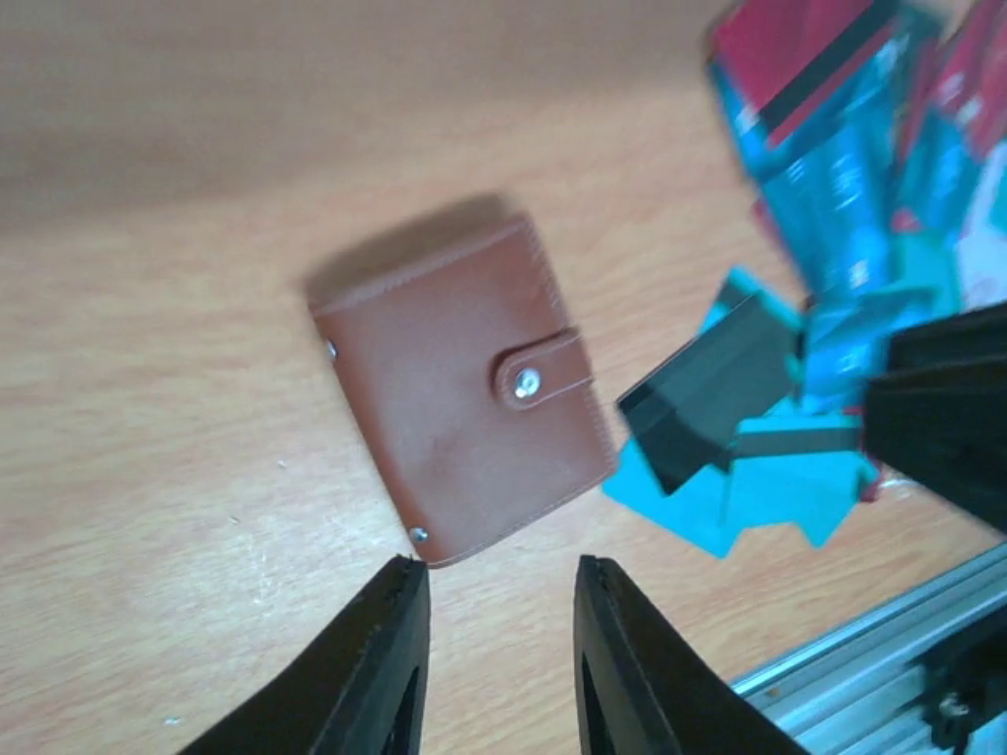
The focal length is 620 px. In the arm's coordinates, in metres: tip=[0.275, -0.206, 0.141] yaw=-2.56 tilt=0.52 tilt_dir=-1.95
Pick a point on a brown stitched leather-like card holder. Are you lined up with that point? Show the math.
Brown stitched leather-like card holder: at (463, 368)
Going straight down, the gripper lands at: (350, 420)
Offset right in the image ~ 0.037 m
Offset up in the image ~ 0.016 m
Image right, in the arm's axes = (cos(yaw), sin(yaw)) = (cos(-2.56), sin(-2.56)) = (-0.836, -0.549)
Image up, in the arm's axes = (-sin(yaw), cos(yaw)) = (0.549, -0.836)
Move = offset right * image right + offset up * image up = 0.037 * (-0.836, -0.549) + 0.016 * (0.549, -0.836) = (-0.022, -0.034) m
Target = tip + move = (0.275, -0.206) + (-0.022, -0.034) = (0.253, -0.240) m
Length of the move = sqrt((-0.022)**2 + (-0.034)**2) = 0.040 m
Lined up (within 0.02 m)? 0.040 >= 0.02, so no
